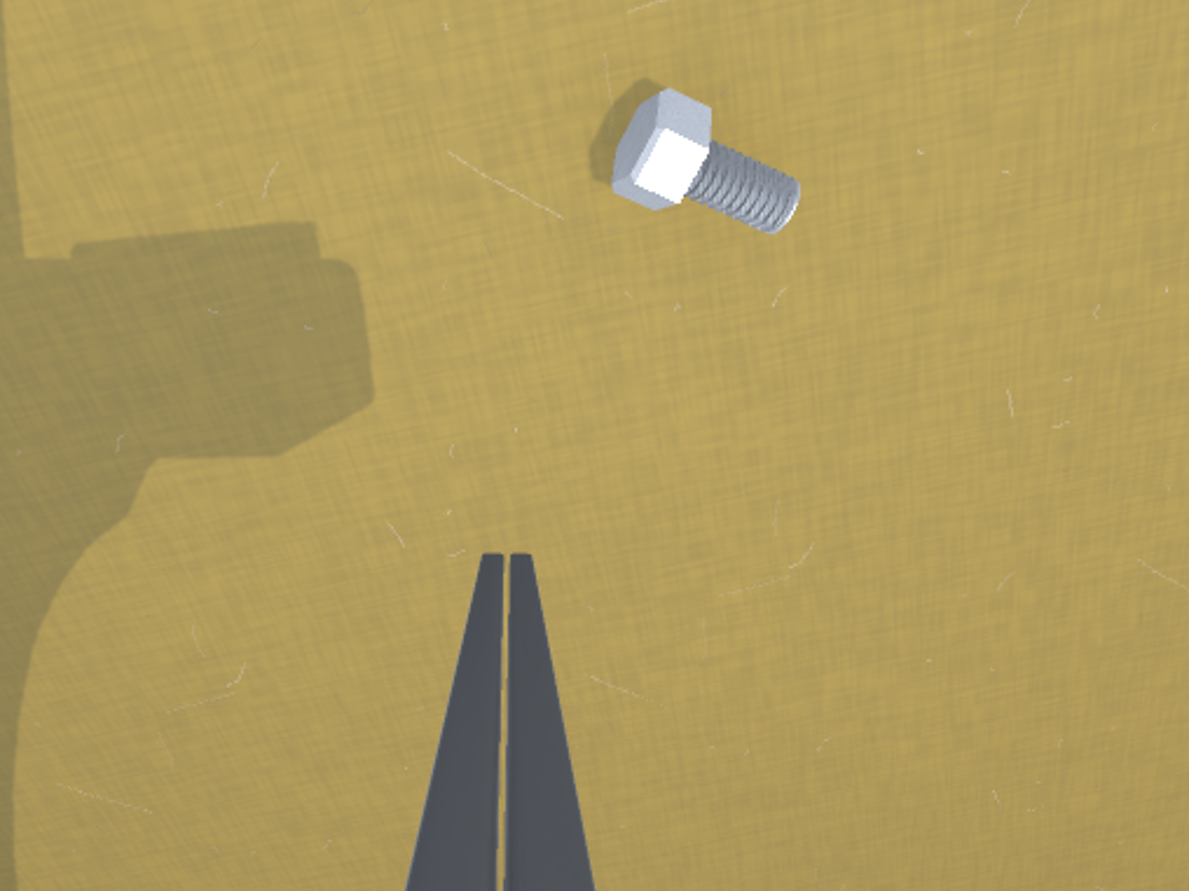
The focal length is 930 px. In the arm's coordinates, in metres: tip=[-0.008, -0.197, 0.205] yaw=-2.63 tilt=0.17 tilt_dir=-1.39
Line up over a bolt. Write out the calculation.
Bolt: at (686, 162)
Where the gripper would land: (484, 227)
Gap right in the picture ≈ 0.046 m
Gap up in the picture ≈ 0.027 m
Picture right, in the arm's axes = (cos(yaw), sin(yaw)) = (cos(-2.63), sin(-2.63)) = (-0.872, -0.490)
Picture up, in the arm's axes = (-sin(yaw), cos(yaw)) = (0.490, -0.872)
Move = gap right × picture right + gap up × picture up = 0.046 × (-0.872, -0.490) + 0.027 × (0.490, -0.872) = (-0.027, -0.046) m
Target = tip + move = (-0.008, -0.197) + (-0.027, -0.046) = (-0.035, -0.243) m
Length of the move = √((-0.027)² + (-0.046)²) = 0.053 m
Already lined up (within 0.02 m)? 0.053 ≥ 0.02, so no
